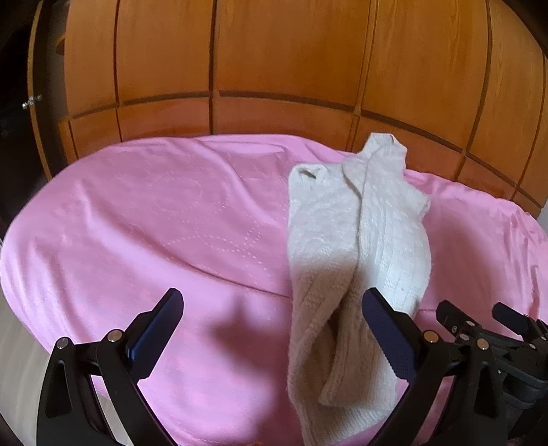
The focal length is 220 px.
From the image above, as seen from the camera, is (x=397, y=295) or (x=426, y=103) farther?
(x=426, y=103)

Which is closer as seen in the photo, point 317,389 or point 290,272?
point 317,389

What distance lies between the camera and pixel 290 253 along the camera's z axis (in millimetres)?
248

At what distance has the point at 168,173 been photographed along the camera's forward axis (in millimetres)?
373

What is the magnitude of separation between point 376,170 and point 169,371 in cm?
46.6

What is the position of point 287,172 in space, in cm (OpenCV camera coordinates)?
(2.7, -9.8, 41.2)

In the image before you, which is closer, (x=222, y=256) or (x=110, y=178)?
(x=222, y=256)

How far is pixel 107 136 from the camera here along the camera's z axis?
573mm

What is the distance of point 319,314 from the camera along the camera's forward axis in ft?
0.60

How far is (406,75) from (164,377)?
73.9 cm

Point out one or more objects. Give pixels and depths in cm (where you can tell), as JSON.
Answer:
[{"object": "small cream knitted garment", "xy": [359, 240]}, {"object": "wooden panelled board", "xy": [271, 63], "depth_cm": 43.8}, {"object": "pink cloth", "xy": [148, 223], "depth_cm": 27.2}]

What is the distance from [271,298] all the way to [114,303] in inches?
6.93

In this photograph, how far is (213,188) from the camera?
0.34 m

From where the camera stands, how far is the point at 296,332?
0.17 metres

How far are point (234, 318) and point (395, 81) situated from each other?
626 millimetres

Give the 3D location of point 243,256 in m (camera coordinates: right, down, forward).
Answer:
(-0.037, 0.039, 0.254)

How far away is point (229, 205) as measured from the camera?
317 millimetres

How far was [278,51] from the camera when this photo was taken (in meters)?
0.41
